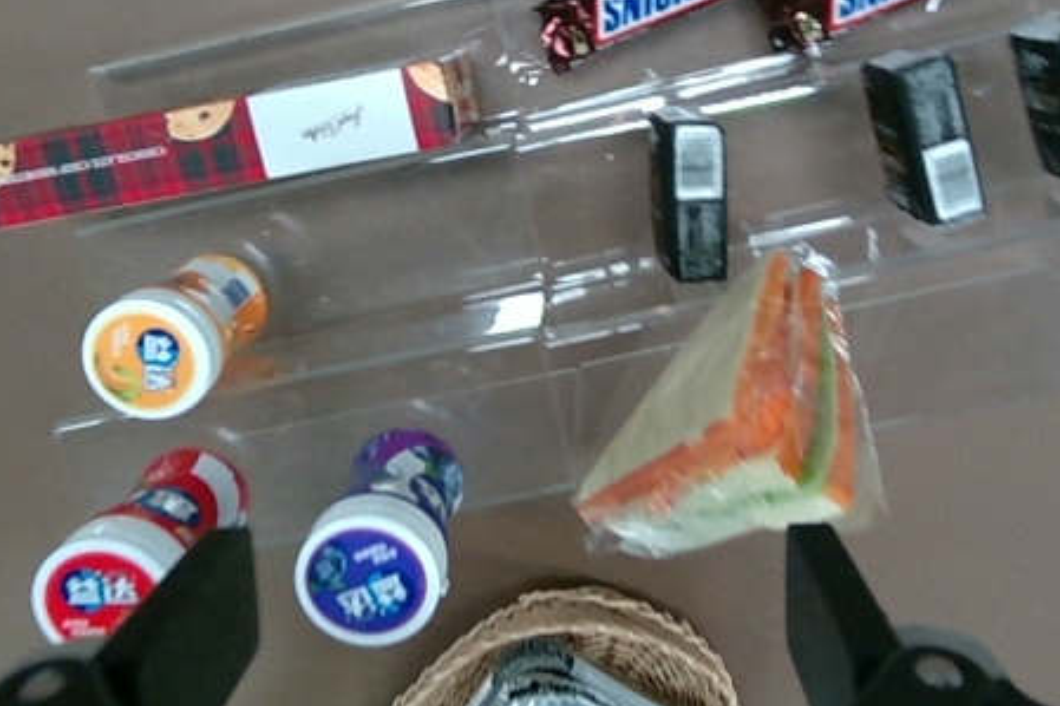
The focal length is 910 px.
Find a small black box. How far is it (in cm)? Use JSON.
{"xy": [910, 88], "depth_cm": 38.6}
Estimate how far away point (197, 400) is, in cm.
38.6
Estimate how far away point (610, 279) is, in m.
0.532
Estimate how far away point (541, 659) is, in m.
0.525
